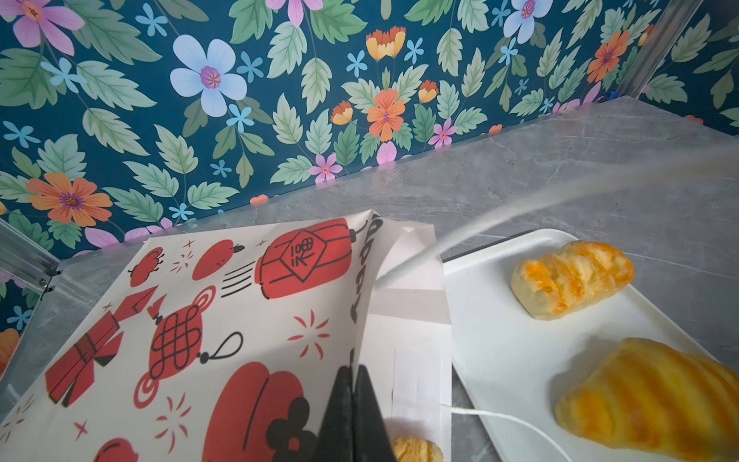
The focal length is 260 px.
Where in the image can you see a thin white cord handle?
(515, 419)

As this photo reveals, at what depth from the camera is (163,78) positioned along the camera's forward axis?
320 millimetres

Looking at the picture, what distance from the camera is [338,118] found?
0.42 m

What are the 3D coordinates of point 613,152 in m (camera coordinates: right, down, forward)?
(0.449, -0.133, 0.447)

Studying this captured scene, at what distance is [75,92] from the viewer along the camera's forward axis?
301mm

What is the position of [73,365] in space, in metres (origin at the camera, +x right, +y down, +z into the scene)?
(-0.200, 0.087, 0.183)

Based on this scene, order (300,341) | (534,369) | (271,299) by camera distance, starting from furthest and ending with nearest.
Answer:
1. (534,369)
2. (271,299)
3. (300,341)

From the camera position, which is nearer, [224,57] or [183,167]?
[224,57]

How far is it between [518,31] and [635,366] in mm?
478

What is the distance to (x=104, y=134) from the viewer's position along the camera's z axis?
1.099ft

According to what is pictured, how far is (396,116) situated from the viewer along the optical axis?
0.46 metres

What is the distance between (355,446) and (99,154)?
0.47m

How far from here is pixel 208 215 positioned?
1.494 ft

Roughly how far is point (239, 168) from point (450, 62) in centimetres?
38.6

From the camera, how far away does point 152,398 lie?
13.3cm

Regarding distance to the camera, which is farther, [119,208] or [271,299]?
[119,208]

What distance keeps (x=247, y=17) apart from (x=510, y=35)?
416 millimetres

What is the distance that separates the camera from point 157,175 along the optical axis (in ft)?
1.27
